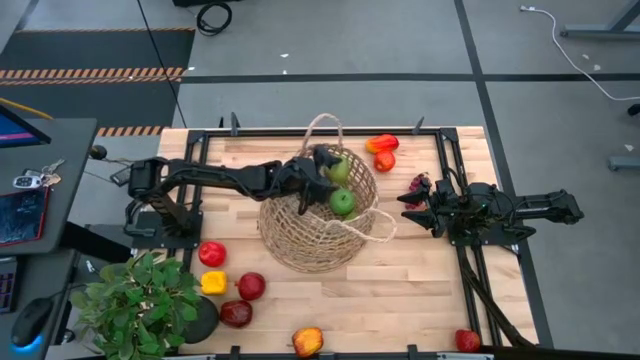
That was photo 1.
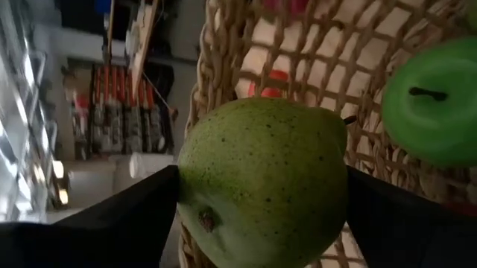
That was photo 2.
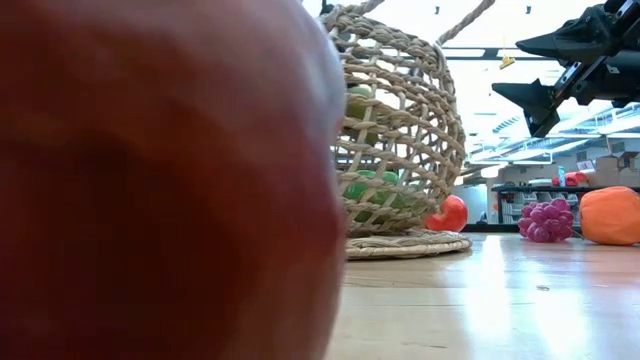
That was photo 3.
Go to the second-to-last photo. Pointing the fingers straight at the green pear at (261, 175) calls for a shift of 0.3cm to the left and 1.7cm up.
